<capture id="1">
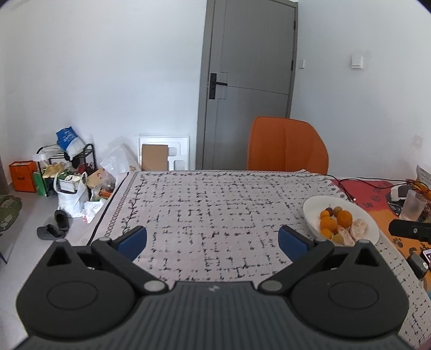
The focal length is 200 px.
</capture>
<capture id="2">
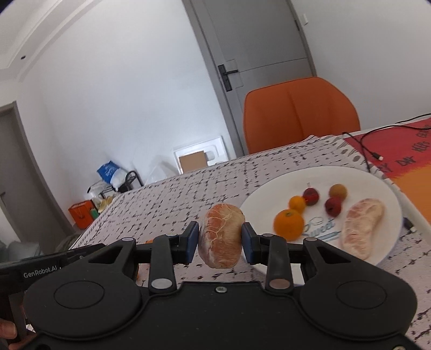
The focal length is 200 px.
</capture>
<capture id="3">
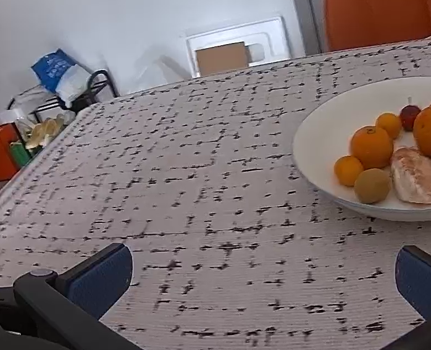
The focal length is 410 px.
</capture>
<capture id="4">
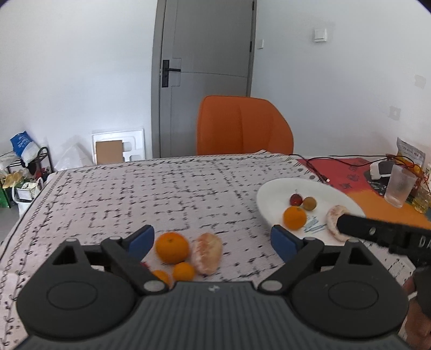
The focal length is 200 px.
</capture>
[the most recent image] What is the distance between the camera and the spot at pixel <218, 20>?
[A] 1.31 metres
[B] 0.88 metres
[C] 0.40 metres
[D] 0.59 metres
A
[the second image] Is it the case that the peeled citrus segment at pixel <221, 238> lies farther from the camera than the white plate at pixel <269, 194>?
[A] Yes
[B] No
B
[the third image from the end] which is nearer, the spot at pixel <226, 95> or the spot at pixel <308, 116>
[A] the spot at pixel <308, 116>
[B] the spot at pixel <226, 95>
A
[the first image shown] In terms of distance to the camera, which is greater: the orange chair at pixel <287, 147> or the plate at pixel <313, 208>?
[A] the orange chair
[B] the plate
A
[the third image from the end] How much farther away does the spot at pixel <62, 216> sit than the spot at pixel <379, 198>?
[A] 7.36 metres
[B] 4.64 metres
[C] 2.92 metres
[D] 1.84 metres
D
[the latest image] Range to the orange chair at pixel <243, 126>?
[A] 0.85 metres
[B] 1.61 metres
A
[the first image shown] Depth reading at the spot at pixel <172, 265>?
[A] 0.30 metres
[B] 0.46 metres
A
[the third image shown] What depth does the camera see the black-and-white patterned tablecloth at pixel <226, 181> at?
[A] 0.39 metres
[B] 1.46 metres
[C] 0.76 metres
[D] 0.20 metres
A
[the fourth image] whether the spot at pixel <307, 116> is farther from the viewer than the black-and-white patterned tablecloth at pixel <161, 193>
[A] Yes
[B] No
A
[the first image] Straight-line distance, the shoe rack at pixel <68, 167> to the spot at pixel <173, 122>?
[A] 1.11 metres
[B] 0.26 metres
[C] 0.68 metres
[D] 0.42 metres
A
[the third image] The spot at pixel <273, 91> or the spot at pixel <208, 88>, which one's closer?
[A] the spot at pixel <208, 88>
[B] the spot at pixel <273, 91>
B
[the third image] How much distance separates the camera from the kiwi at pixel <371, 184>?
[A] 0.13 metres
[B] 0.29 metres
B
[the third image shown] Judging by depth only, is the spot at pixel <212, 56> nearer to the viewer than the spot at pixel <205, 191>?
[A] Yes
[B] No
B
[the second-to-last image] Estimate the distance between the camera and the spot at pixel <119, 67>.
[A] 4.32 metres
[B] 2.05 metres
B
